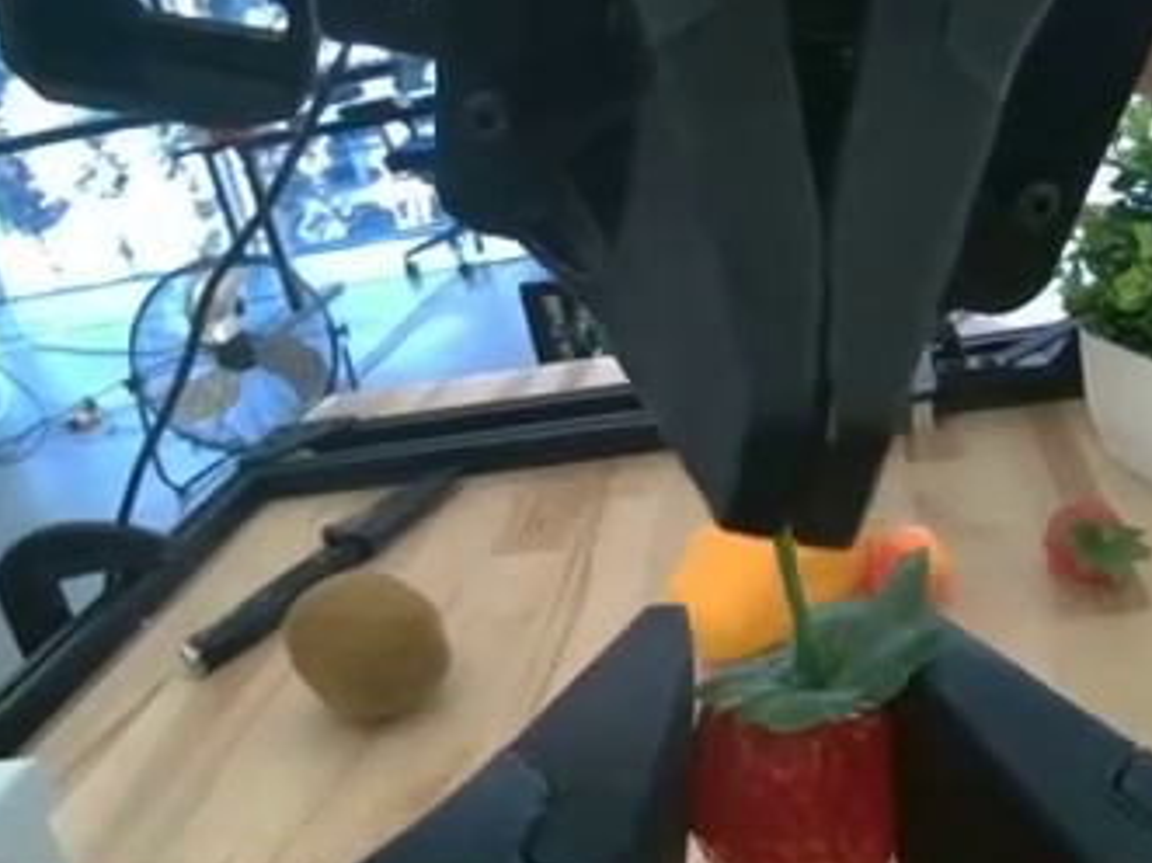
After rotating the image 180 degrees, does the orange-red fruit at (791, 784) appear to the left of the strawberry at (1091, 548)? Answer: no
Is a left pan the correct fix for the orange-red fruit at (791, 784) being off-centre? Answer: no
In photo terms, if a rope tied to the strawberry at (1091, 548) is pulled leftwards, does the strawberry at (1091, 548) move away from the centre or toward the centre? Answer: toward the centre
